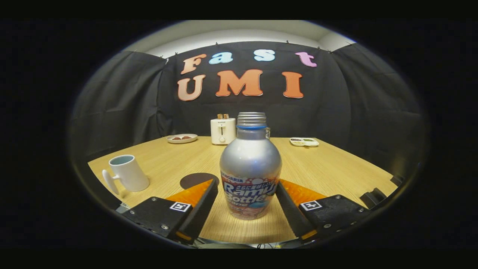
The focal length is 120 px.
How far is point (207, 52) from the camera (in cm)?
80.1
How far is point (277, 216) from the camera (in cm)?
14.7
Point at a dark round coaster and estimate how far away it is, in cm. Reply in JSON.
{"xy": [196, 179], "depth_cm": 27.3}
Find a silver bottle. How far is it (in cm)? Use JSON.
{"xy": [250, 168], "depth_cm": 10.2}
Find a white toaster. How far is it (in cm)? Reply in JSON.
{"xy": [223, 130], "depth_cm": 66.8}
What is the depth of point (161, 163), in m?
0.350
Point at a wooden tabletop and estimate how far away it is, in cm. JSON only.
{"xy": [328, 164], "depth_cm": 33.8}
